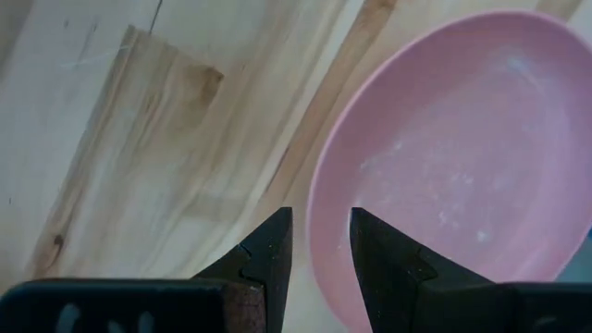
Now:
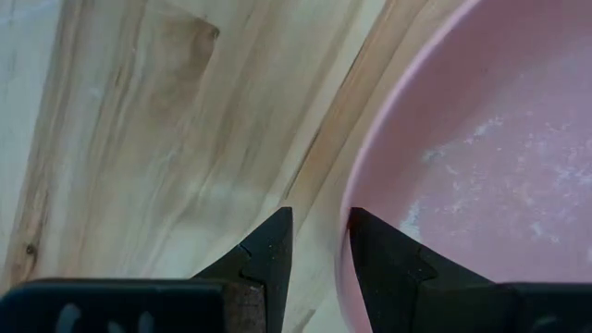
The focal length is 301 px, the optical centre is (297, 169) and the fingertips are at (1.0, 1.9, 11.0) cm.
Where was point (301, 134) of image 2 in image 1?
[276, 148]
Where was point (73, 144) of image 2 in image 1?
[108, 152]
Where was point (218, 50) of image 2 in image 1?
[222, 89]
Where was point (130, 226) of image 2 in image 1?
[145, 218]
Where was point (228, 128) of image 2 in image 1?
[225, 142]
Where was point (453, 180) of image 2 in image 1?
[382, 182]
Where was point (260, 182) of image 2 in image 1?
[246, 184]
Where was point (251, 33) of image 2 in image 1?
[244, 79]
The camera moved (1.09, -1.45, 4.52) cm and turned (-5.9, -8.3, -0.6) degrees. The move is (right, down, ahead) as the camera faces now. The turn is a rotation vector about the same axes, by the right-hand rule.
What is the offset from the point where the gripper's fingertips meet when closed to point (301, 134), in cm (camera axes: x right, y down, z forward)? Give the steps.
Same point in image 1: (276, 148)
Lens distortion: small
Without the rotation = (276, 148) rotated by (5.9, 8.3, 0.6) degrees = (320, 116)
Parallax in x = 320 - 301 = 19 px
Pixels from centre = 320 - 297 = 23 px
Depth = (focal length * move right - pixels from centre * move ahead) / parallax = (301 * 1.09 - 23 * 4.52) / 19 = (328.09 - 103.96) / 19 = 224.13 / 19 = 11.8 cm
Right of the camera = (x - centre x) * depth / focal length = (301 - 297) * 11.8 / 301 = 0.2 cm
Down from the camera = (y - centre y) * depth / focal length = (134 - 169) * 11.8 / 301 = -1.4 cm
Offset = (right, down, depth) - fingertips = (0.2, -1.4, 11.8) - (1.0, 1.9, 11.0) = (-0.8, -3.3, 0.8) cm
Between the fingers? no
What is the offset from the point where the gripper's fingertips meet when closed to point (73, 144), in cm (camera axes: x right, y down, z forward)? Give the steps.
Same point in image 1: (108, 152)
Lens distortion: small
Without the rotation = (108, 152) rotated by (5.9, 8.3, 0.6) degrees = (163, 121)
Parallax in x = 163 - 73 = 90 px
Pixels from centre = 163 - 297 = -134 px
Depth = (focal length * move right - pixels from centre * move ahead) / parallax = (301 * 1.09 - (-134) * 4.52) / 90 = (328.09 - (-605.68)) / 90 = 933.77 / 90 = 10.4 cm
Right of the camera: about -7.9 cm
Down from the camera: about -0.9 cm
Offset = (right, down, depth) - fingertips = (-7.9, -0.9, 10.4) - (1.0, 1.9, 11.0) = (-8.9, -2.8, -0.6) cm
Between the fingers? no
